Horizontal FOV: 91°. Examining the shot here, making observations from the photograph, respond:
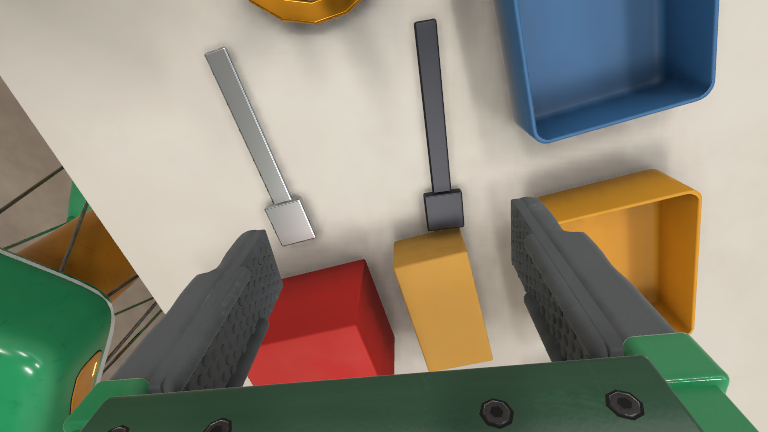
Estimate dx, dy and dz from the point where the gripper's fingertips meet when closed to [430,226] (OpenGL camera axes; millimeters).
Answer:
(38, 3, -174)

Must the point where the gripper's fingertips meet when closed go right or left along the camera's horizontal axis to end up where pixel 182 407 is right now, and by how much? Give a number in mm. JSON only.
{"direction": "left", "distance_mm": 37}

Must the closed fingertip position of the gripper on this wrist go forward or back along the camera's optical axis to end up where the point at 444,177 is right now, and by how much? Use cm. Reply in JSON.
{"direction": "forward", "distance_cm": 16.0}

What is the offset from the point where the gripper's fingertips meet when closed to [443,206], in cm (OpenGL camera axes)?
(4.8, 2.0, -16.6)

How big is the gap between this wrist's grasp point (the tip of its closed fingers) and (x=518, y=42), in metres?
0.157

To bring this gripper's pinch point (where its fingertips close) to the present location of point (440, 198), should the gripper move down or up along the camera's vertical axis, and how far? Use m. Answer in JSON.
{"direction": "up", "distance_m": 0.026}

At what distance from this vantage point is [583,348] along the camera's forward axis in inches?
3.49

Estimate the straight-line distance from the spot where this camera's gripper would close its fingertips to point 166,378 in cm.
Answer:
8.8

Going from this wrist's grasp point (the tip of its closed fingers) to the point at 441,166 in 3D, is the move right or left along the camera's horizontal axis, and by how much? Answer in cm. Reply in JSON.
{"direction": "right", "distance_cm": 4.4}

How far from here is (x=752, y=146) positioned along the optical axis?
0.298m

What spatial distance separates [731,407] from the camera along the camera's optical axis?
0.202ft

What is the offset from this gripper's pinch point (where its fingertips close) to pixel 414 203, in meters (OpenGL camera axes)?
(0.024, 0.022, -0.175)

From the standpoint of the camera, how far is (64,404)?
1.628 feet

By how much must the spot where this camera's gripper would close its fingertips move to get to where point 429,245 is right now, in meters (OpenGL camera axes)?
(0.036, -0.013, -0.167)

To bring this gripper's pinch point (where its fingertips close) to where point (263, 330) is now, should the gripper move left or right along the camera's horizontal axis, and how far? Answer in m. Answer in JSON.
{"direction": "left", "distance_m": 0.044}

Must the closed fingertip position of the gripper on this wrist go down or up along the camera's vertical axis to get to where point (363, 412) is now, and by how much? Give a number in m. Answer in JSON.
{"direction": "down", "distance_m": 0.019}

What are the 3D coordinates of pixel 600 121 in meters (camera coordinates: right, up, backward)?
(0.142, 0.062, -0.250)

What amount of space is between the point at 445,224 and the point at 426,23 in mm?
155
